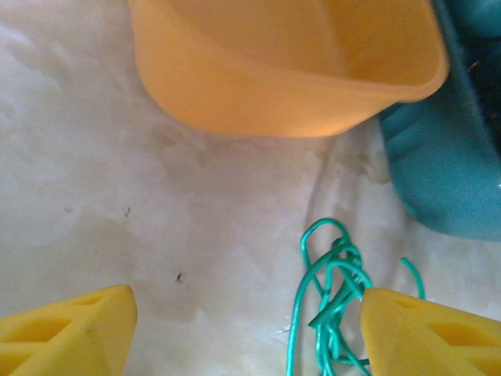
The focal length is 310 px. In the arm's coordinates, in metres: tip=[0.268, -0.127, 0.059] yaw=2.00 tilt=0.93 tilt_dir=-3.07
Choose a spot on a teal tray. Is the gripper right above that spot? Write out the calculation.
Teal tray: pixel (446, 180)
Spot straight below the gripper: (200, 306)
Offset right in the picture ~ 0.114 m
Offset up in the picture ~ 0.063 m
Picture right, in the arm's axes = (cos(yaw), sin(yaw)) = (cos(2.00), sin(2.00)) = (-0.416, 0.909)
Picture up, in the arm's axes = (-sin(yaw), cos(yaw)) = (-0.909, -0.416)
Move = offset right * picture right + offset up * picture up = 0.114 * (-0.416, 0.909) + 0.063 * (-0.909, -0.416) = (-0.105, 0.077) m
Target = tip + move = (0.268, -0.127) + (-0.105, 0.077) = (0.163, -0.050) m
Length of the move = sqrt((-0.105)**2 + 0.077**2) = 0.130 m
Lined up (within 0.02 m)? 0.130 >= 0.02, so no
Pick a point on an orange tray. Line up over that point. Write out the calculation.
Orange tray: pixel (236, 110)
Spot straight below the gripper: (200, 306)
Offset right in the picture ~ -0.001 m
Offset up in the picture ~ 0.079 m
Picture right, in the arm's axes = (cos(yaw), sin(yaw)) = (cos(2.00), sin(2.00)) = (-0.416, 0.909)
Picture up, in the arm's axes = (-sin(yaw), cos(yaw)) = (-0.909, -0.416)
Move = offset right * picture right + offset up * picture up = -0.001 * (-0.416, 0.909) + 0.079 * (-0.909, -0.416) = (-0.071, -0.034) m
Target = tip + move = (0.268, -0.127) + (-0.071, -0.034) = (0.197, -0.161) m
Length of the move = sqrt((-0.071)**2 + (-0.034)**2) = 0.079 m
Already lined up (within 0.02 m)? 0.079 >= 0.02, so no
